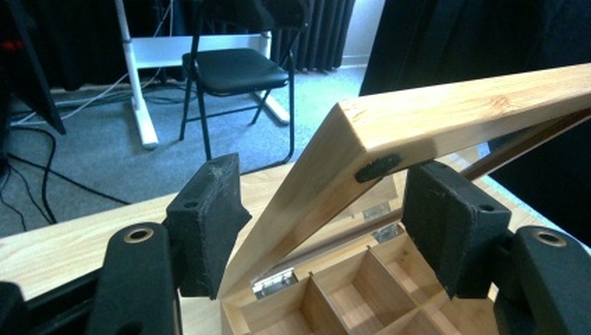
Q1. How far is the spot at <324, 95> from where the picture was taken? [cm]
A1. Roughly 210.9 cm from the viewpoint.

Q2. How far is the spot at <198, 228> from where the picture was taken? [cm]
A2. Roughly 7.3 cm from the viewpoint.

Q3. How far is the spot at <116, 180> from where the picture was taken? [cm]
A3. Roughly 123.1 cm from the viewpoint.

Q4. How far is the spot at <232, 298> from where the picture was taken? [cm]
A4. Roughly 24.3 cm from the viewpoint.

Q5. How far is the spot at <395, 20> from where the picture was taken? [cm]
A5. Roughly 131.6 cm from the viewpoint.

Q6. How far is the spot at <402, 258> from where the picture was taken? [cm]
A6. Roughly 36.3 cm from the viewpoint.

